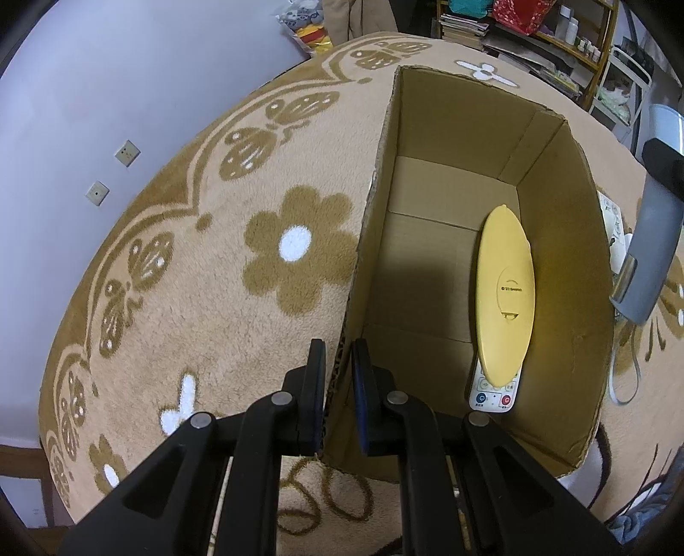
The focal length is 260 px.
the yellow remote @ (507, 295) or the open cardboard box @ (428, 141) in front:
yellow remote
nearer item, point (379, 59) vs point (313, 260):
point (313, 260)
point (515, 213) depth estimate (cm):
20.8
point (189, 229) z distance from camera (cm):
26.9
